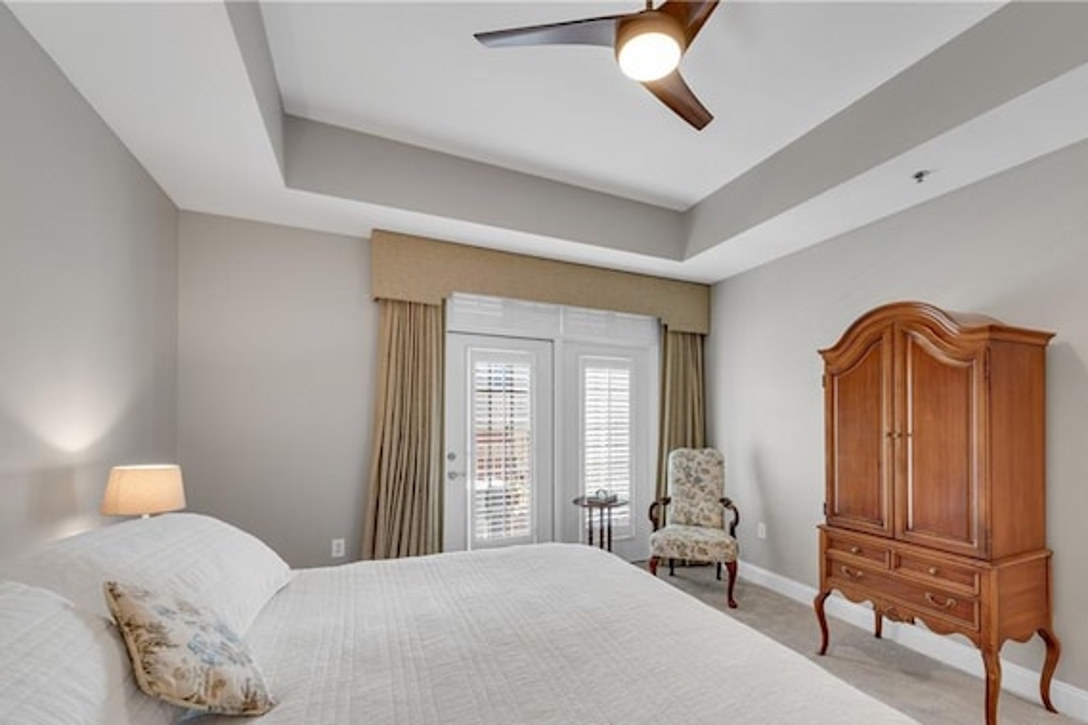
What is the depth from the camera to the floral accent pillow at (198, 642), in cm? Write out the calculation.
Opposite edges: (104, 582), (272, 707)
Actual size across the view: about 42.4 cm
Size in the image = sqrt((272 - 104)^2 + (707 - 582)^2) = 209 px
Focal length: about 520 px
Depth = focal length * actual size / size in the image = 520 * 42.4 / 209 = 105.5 cm
